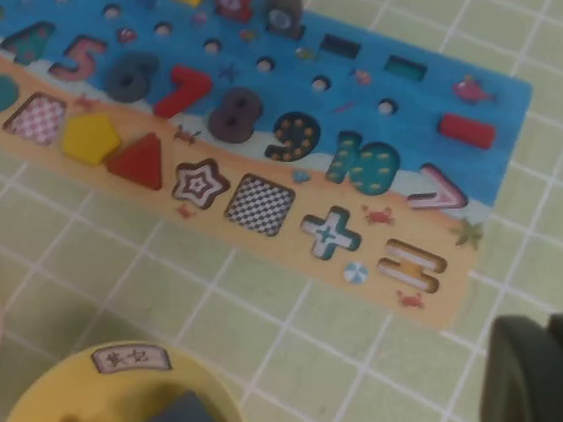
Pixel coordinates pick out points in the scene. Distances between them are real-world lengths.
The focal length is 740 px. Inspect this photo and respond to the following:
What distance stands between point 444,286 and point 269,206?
0.11 meters

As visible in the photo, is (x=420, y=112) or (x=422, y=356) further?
(x=420, y=112)

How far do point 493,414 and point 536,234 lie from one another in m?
0.35

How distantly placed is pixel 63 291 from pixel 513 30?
13.65 inches

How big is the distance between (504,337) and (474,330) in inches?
12.58

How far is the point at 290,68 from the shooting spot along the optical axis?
50.3 centimetres

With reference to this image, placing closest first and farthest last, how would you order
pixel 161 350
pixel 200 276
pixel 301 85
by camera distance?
pixel 161 350 < pixel 200 276 < pixel 301 85

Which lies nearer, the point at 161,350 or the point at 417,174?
the point at 161,350

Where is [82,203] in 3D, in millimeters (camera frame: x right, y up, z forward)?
(-123, 5, 454)

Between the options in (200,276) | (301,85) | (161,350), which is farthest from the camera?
(301,85)

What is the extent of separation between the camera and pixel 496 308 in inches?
16.64

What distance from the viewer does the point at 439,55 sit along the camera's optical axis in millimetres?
508

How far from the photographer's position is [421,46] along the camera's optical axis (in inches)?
20.31

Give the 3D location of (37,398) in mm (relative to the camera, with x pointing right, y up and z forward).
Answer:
(-120, -92, 361)

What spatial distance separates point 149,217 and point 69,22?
0.17 meters

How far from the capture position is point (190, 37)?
1.695ft

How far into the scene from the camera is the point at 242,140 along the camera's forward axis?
47.1 centimetres

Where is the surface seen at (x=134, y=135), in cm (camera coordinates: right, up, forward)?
(-9.5, 4.9, 47.7)

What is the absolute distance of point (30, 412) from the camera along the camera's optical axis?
1.181 ft

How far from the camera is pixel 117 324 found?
41.7 centimetres

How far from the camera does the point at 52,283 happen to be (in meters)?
0.43

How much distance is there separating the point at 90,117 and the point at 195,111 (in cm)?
6.8

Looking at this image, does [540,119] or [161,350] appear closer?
[161,350]
